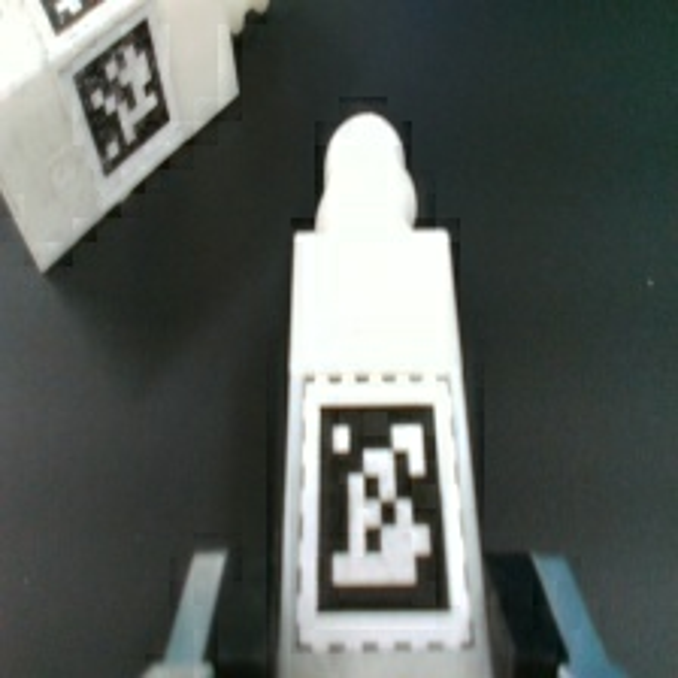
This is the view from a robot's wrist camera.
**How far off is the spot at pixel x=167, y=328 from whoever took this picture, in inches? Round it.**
~5 inches.

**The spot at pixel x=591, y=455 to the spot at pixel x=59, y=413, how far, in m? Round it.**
~0.13 meters.

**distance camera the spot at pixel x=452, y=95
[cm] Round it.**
~16 centimeters.

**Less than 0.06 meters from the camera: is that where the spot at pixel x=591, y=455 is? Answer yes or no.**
No.

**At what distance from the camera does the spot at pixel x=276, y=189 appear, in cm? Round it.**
~14 centimeters.

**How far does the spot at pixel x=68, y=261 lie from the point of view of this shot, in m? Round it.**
~0.13 meters.

